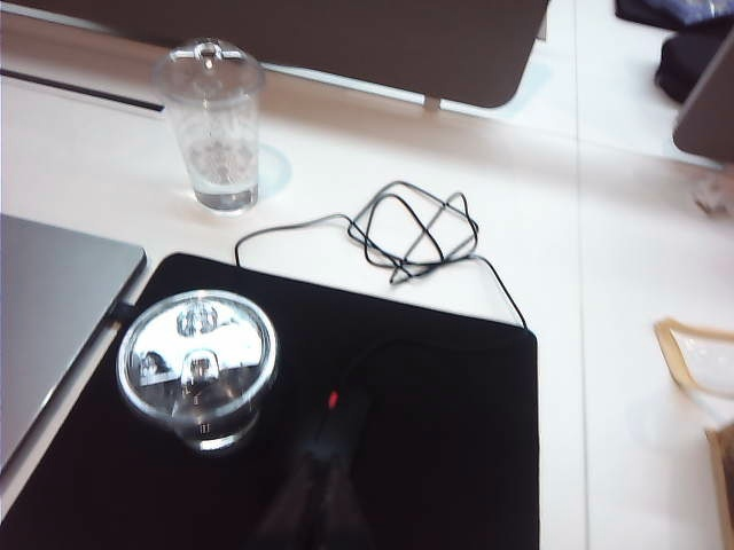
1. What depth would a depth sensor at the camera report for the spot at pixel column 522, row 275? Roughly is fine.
54 centimeters
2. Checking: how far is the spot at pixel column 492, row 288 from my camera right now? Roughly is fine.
52 centimeters
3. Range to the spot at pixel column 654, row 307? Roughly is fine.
53 centimeters
